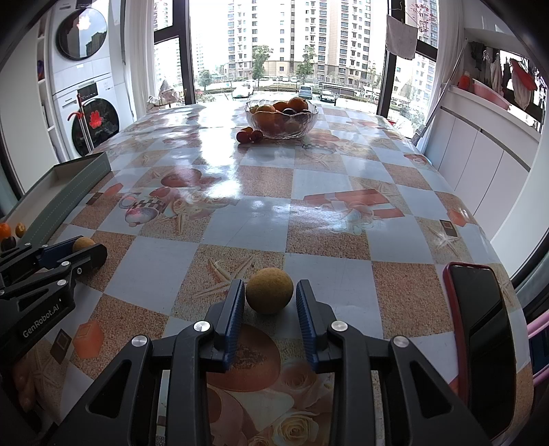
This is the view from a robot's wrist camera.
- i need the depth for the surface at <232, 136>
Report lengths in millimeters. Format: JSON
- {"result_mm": 326}
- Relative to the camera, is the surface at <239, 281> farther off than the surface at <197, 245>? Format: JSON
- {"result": false}
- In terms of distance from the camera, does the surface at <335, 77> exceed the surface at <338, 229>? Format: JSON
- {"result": true}
